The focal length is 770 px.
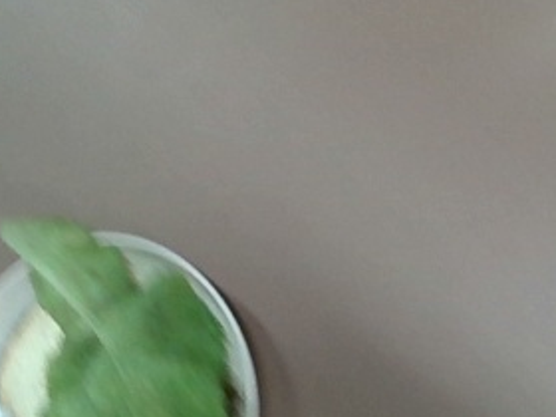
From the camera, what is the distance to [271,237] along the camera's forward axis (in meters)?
0.454

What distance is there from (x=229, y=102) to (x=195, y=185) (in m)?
0.056

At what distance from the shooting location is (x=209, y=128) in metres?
0.482

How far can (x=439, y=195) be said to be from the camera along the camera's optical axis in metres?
0.425

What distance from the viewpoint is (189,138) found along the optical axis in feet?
1.592

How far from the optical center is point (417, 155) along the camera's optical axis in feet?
1.423

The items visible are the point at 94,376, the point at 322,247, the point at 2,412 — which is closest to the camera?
the point at 94,376

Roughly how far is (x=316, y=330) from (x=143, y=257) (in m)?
0.109

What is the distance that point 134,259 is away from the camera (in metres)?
0.456

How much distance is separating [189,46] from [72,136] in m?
0.096

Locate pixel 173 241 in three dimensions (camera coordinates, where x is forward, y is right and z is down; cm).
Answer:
(47.5, -6.2, 2.0)

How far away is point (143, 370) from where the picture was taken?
40.2cm

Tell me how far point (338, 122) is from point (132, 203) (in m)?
0.139

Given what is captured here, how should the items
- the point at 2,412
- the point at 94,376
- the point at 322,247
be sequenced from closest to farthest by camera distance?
the point at 94,376 → the point at 322,247 → the point at 2,412

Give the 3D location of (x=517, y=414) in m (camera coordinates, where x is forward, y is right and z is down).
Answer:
(0.388, 0.124, 0.107)

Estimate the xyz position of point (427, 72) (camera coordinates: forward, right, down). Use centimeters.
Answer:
(44.2, 8.8, -7.9)

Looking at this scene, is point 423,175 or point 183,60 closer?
point 423,175

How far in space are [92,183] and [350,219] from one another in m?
0.172

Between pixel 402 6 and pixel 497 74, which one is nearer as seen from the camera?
pixel 497 74

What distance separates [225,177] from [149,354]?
0.120 m

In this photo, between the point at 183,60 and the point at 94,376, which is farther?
the point at 183,60

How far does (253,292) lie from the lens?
0.451m

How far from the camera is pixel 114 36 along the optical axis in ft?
1.704
